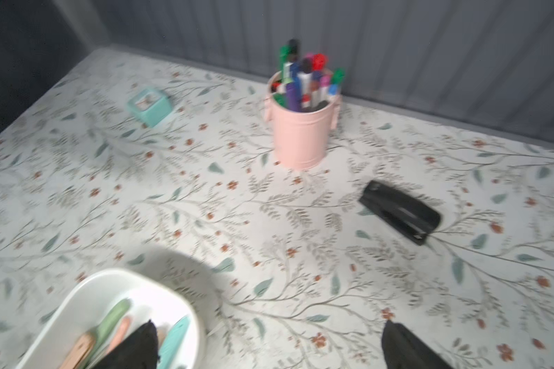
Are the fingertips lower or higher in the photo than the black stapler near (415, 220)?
lower
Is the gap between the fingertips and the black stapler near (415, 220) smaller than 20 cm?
nope
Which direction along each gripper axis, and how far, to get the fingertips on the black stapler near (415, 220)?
right by 18.8 cm, down by 7.1 cm, forward by 21.1 cm
